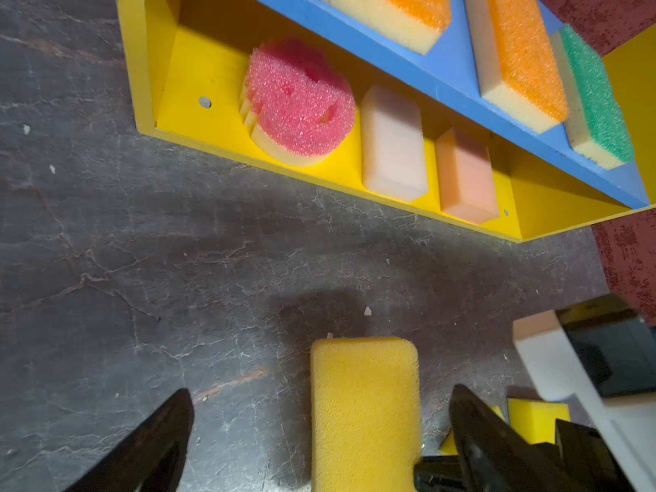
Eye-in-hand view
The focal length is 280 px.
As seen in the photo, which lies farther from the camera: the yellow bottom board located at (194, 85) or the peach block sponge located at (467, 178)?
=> It's the peach block sponge.
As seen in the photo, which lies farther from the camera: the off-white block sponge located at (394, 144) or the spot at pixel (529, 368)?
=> It's the off-white block sponge located at (394, 144).
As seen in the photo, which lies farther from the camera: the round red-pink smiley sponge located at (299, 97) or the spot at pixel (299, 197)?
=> It's the spot at pixel (299, 197).
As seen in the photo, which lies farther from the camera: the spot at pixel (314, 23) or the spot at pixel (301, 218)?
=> It's the spot at pixel (301, 218).
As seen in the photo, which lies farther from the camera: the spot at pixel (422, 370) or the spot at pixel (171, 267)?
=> It's the spot at pixel (422, 370).
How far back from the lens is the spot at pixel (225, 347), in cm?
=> 21cm.
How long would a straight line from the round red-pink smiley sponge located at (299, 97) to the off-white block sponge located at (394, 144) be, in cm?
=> About 11cm, straight-line.
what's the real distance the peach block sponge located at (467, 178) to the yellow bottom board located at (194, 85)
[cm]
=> Estimated: 31cm.
